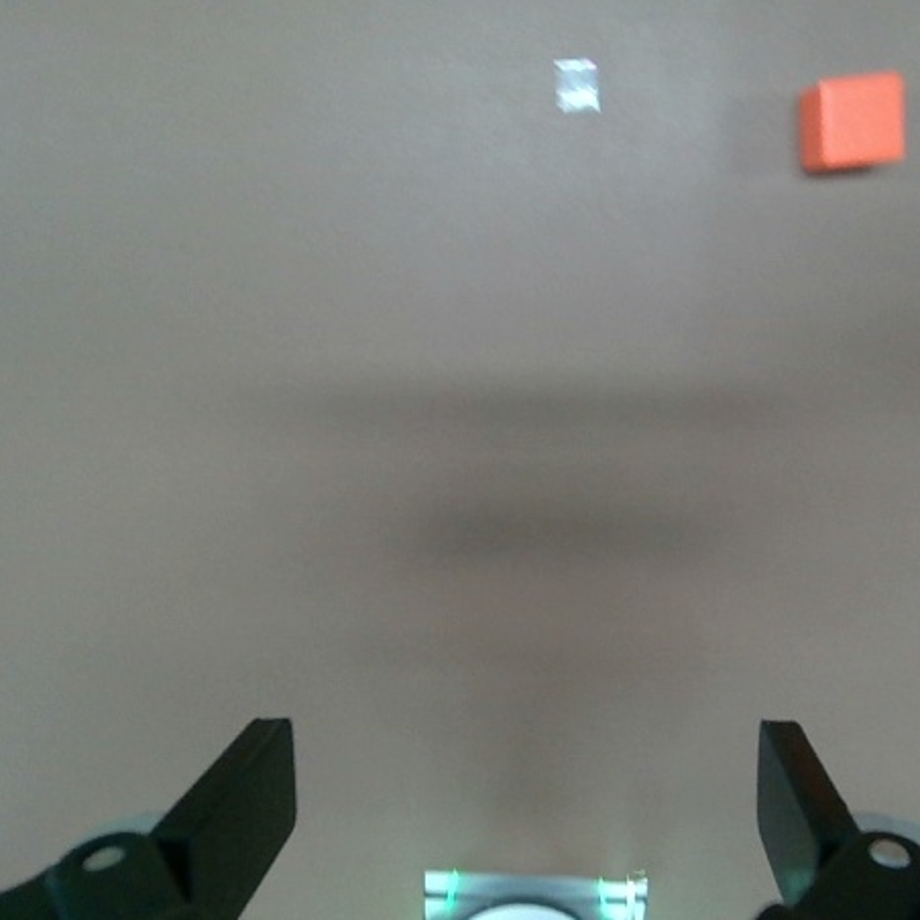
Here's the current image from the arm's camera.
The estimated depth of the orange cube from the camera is 48.0 cm.
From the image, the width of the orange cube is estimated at 6.3 cm.
